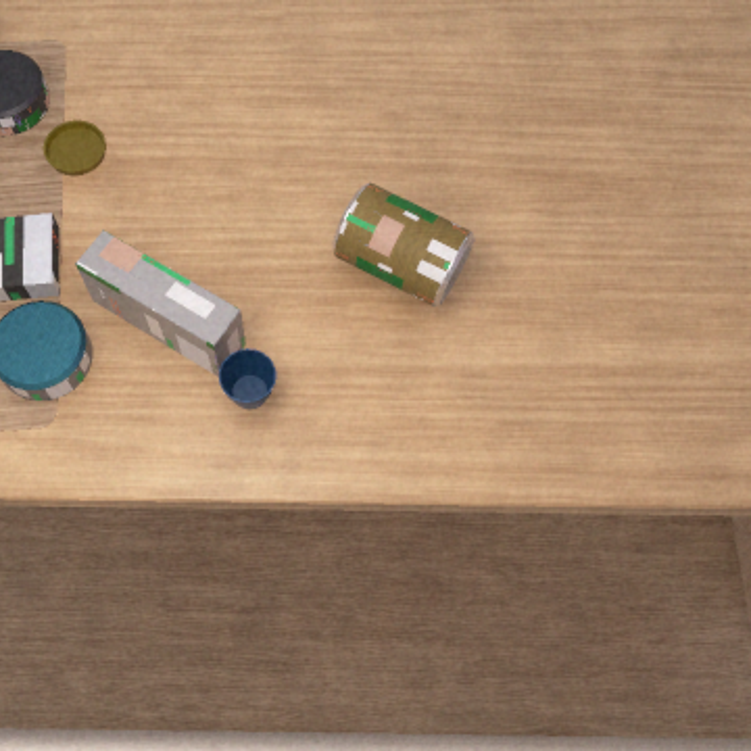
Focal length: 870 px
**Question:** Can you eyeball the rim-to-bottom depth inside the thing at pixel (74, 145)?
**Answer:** 0.7 cm

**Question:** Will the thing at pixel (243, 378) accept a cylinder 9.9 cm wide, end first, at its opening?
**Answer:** no

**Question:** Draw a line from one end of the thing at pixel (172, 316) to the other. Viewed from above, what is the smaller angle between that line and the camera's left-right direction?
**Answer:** 31°

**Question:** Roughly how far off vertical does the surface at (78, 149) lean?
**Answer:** 90°

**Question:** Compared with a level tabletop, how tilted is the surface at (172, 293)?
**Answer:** 0°

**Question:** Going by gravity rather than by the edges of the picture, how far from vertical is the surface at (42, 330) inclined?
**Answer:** 90°

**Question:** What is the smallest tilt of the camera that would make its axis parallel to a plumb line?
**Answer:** 22°

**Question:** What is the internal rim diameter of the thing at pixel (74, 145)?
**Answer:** 5.6 cm

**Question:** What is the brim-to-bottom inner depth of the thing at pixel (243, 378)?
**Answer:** 3.8 cm

